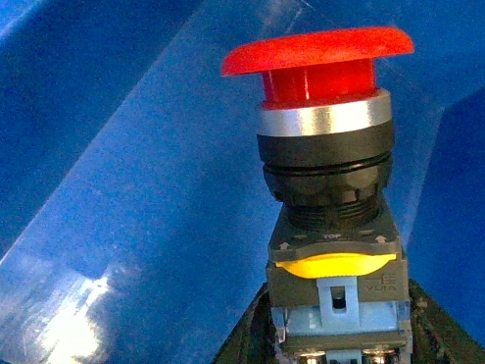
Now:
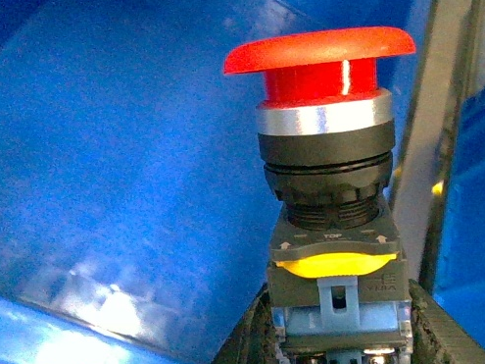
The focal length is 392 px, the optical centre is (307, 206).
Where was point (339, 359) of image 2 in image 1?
moved
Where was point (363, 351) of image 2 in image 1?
moved
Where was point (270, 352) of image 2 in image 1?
on the gripper
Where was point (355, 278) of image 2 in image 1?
moved
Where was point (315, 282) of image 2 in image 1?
moved
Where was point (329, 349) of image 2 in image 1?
moved
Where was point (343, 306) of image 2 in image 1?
moved
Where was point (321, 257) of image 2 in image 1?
moved
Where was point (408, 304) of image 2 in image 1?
on the gripper
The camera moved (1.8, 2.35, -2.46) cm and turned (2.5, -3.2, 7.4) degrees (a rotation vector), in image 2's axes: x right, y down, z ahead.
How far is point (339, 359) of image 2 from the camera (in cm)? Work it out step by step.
Match in image 1: it moved, so can't triangulate
Estimated depth ≈ 8.4 cm
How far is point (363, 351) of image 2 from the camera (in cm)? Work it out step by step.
Match in image 1: it moved, so can't triangulate
Estimated depth ≈ 8.2 cm
